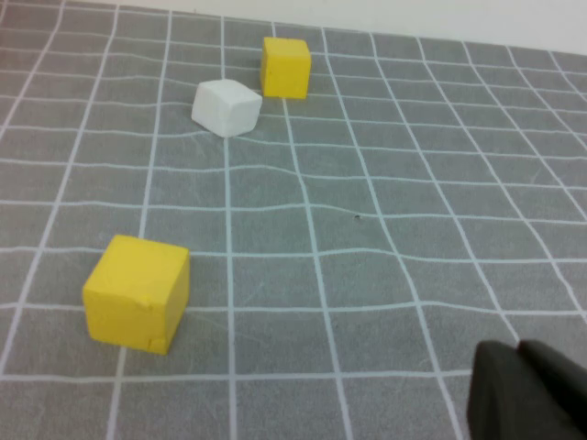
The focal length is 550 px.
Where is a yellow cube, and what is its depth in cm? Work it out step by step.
Location: (138, 286)
Endpoints: (124, 345), (146, 240)
Size in pixels = sqrt((146 - 124)^2 + (345 - 240)^2) = 107 px
Physical size: about 4.5 cm
Distance from the camera = focal length * physical size / size in pixels = 550 * 4.5 / 107 = 23.1 cm
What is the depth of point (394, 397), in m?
0.24
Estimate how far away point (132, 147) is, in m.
0.35
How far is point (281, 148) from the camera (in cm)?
37.4
